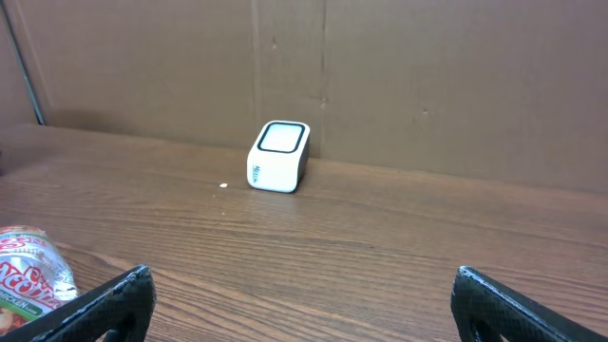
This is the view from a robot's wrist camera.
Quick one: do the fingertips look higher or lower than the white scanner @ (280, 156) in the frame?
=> Lower.
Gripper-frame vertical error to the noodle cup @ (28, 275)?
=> Down by 10.2 cm.
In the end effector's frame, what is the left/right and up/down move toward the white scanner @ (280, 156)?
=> Left by 3.7 cm, then down by 12.0 cm.
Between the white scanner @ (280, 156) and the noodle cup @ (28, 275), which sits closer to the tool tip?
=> The noodle cup.
